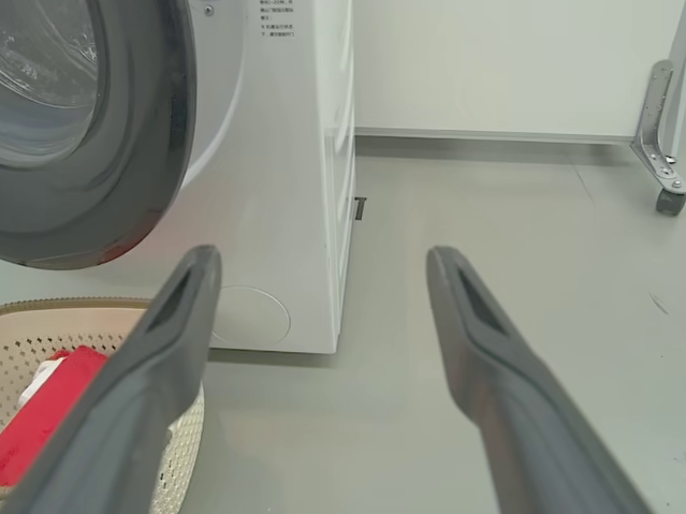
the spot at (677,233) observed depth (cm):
91.5
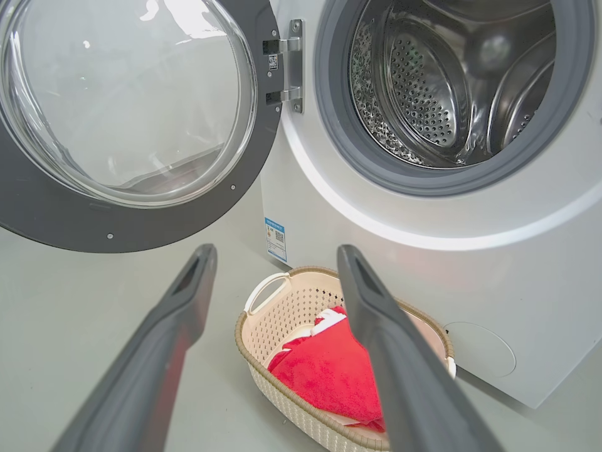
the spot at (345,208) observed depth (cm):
54.3
